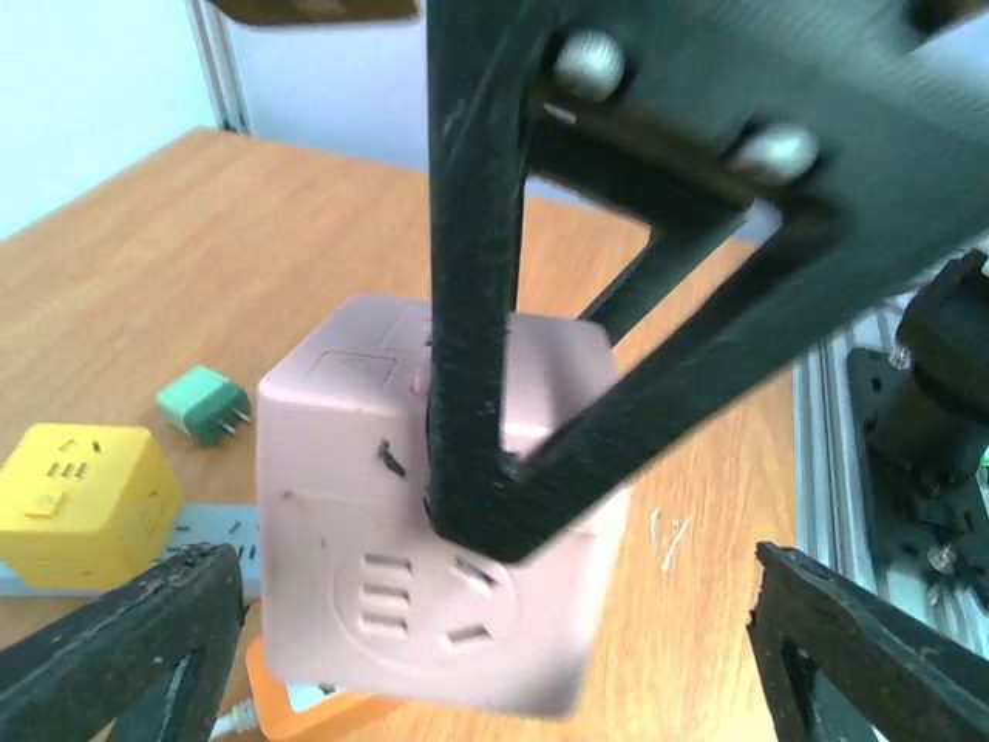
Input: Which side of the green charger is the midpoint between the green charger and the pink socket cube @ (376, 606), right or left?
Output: Right
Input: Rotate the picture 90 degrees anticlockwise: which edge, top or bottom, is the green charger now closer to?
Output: Bottom
